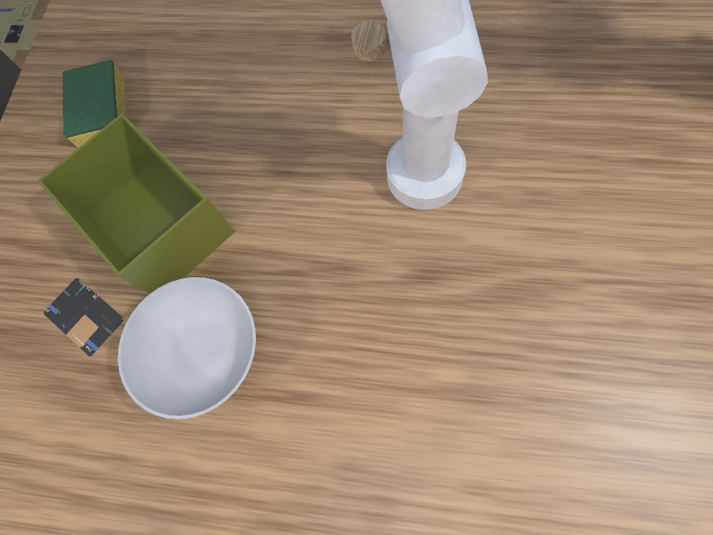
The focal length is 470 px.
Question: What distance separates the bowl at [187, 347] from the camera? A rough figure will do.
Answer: 517mm

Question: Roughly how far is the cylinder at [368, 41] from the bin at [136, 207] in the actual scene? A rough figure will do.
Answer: 360mm

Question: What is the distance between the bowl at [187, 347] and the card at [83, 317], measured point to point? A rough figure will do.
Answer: 134mm

